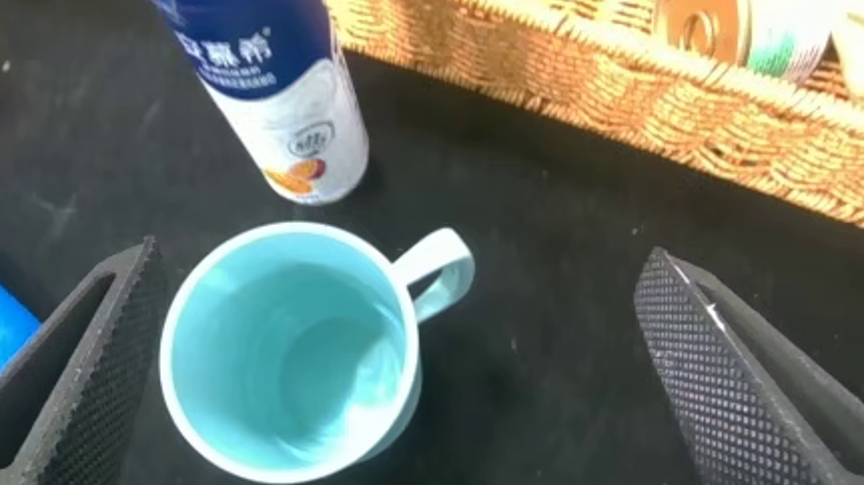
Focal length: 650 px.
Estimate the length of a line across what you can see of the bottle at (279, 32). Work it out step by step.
Real size ≈ 4.3 cm
Endpoints: (200, 80), (324, 6)
Apparent size = sqrt((324 - 200)^2 + (80 - 6)^2) = 144 px
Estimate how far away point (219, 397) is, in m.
0.223
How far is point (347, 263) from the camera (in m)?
0.218
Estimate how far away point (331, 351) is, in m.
0.284
